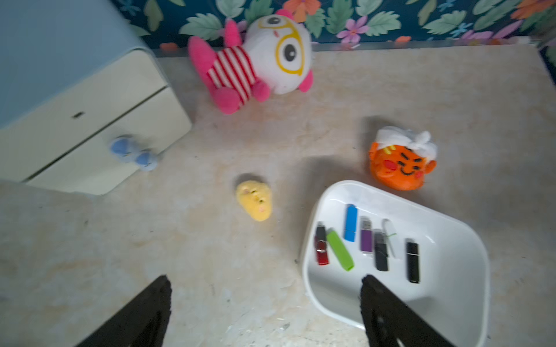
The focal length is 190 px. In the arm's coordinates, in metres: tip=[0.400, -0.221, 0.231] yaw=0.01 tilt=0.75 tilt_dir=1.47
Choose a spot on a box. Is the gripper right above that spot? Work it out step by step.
Box: pixel (445, 270)
Where the gripper would land: (259, 249)
Error right in the picture ≈ 0.276 m
Error up in the picture ≈ -0.030 m
Picture right, in the arm's axes = (cos(yaw), sin(yaw)) = (cos(0.01), sin(0.01)) = (1.000, 0.010)
Picture up, in the arm's axes = (-sin(yaw), cos(yaw)) = (-0.010, 1.000)
Move = error right × picture right + error up × picture up = 0.276 × (1.000, 0.010) + (-0.030) × (-0.010, 1.000) = (0.276, -0.027) m
Target = tip + move = (0.400, -0.221) + (0.276, -0.027) = (0.676, -0.248) m
Distance to move = √(0.276² + (-0.027)²) = 0.277 m
Lined up (within 0.02 m)? 0.277 ≥ 0.02, so no
